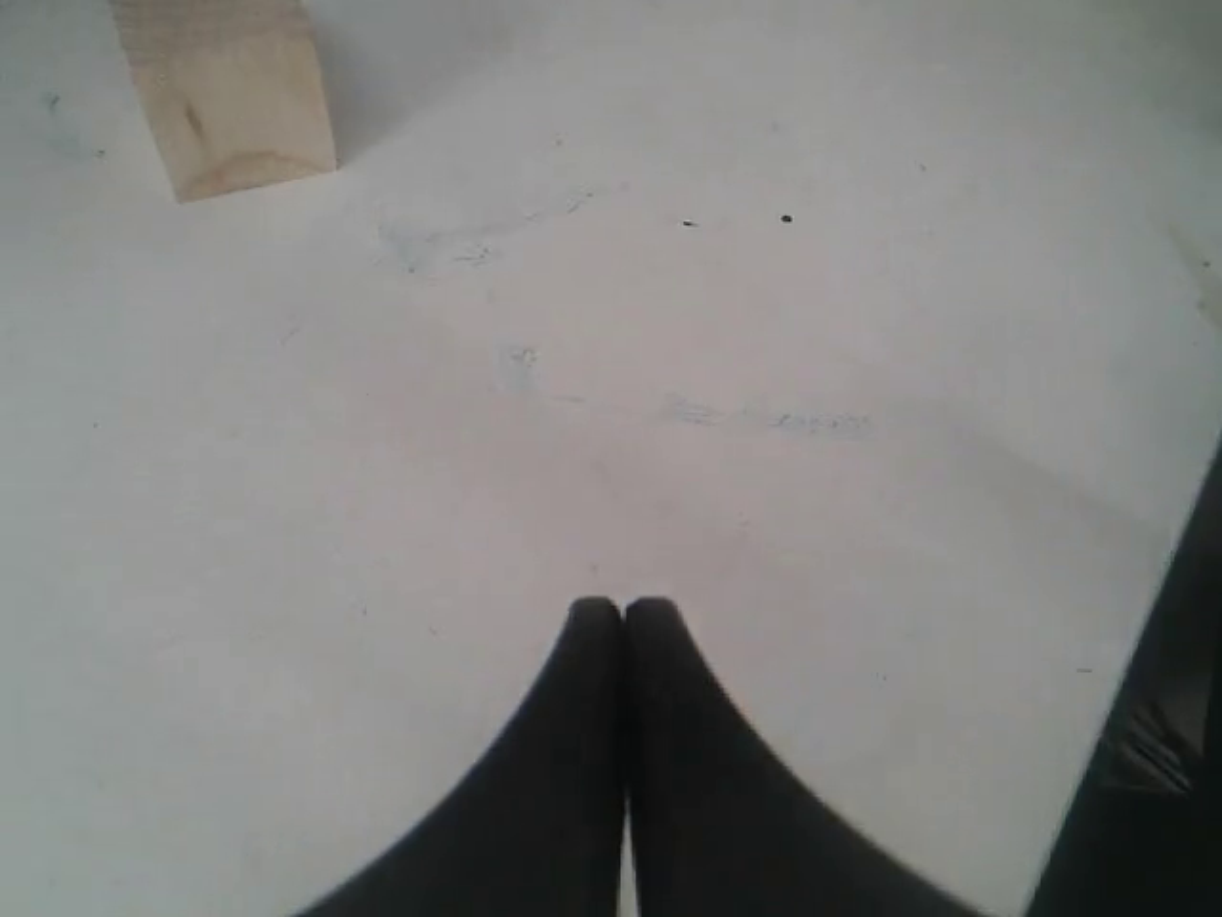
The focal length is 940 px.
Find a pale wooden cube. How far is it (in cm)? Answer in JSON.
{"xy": [226, 98], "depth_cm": 33.1}
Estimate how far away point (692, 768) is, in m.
0.078
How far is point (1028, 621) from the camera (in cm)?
31.0
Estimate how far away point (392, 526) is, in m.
0.304
